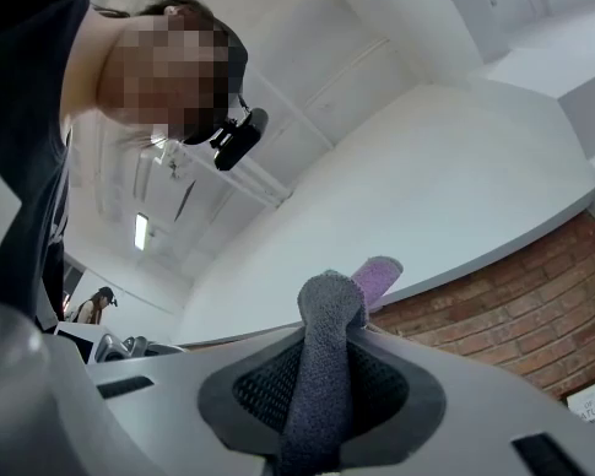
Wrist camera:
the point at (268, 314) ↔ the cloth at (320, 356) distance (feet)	3.9
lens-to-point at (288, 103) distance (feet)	5.1
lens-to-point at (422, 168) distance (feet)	2.5
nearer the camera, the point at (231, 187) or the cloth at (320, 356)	cloth at (320, 356)
